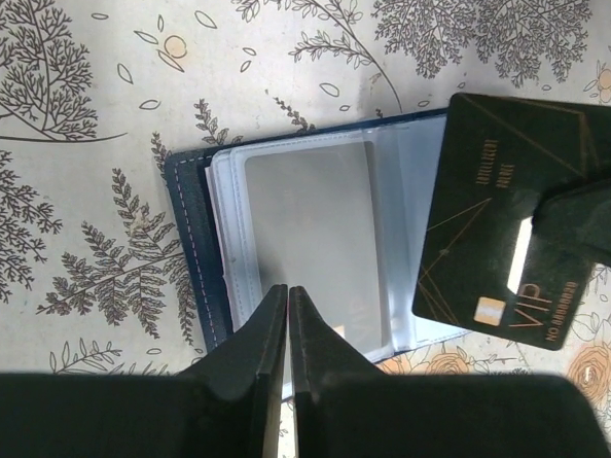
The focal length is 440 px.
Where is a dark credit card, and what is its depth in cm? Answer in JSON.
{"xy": [528, 148], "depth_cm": 13.4}
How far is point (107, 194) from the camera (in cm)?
14.8
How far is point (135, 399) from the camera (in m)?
0.032
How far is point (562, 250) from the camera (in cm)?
14.1
